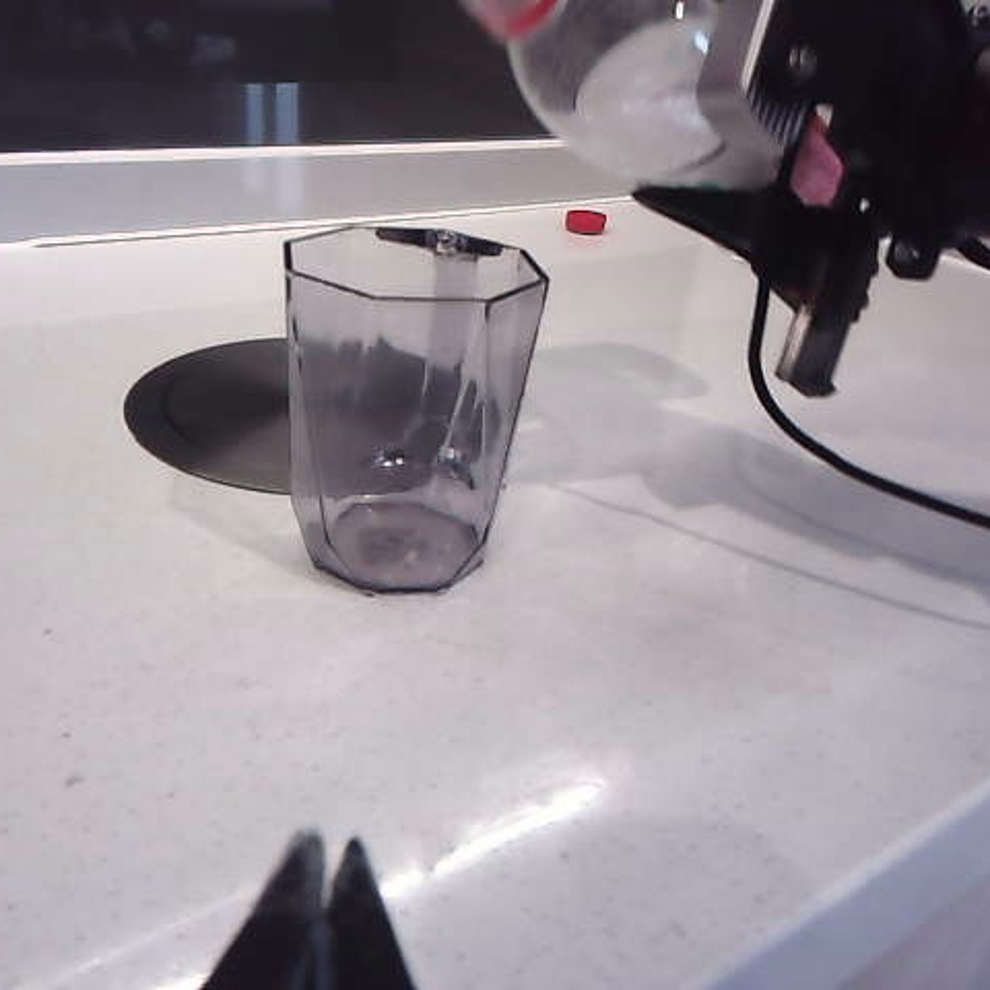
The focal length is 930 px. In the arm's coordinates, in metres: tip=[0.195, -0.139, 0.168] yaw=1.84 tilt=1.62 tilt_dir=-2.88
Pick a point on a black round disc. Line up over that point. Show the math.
Black round disc: pixel (209, 413)
Where the gripper would land: below the image
Error right in the image: about -0.083 m
Error up in the image: about 0.316 m
Image right, in the arm's axes = (cos(yaw), sin(yaw)) = (cos(1.84), sin(1.84)) = (-0.266, 0.964)
Image up, in the arm's axes = (-sin(yaw), cos(yaw)) = (-0.964, -0.266)
Move = error right * image right + error up * image up = -0.083 * (-0.266, 0.964) + 0.316 * (-0.964, -0.266) = (-0.283, -0.164) m
New position = tip + move = (0.195, -0.139) + (-0.283, -0.164) = (-0.088, -0.303) m
Length of the move = sqrt((-0.283)^2 + (-0.164)^2) = 0.327 m
Lined up already (within 0.02 m)? 0.327 >= 0.02, so no
